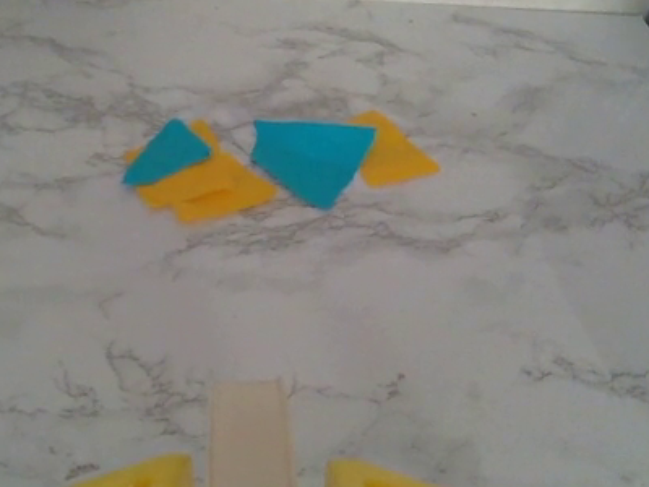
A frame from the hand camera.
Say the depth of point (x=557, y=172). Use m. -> 0.437
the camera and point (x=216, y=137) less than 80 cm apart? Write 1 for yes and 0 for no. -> 1
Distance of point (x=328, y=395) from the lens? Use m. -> 0.312
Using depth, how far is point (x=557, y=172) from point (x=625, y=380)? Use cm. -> 14.9
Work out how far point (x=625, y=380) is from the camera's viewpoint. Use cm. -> 34.4
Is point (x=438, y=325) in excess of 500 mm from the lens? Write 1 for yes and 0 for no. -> 0
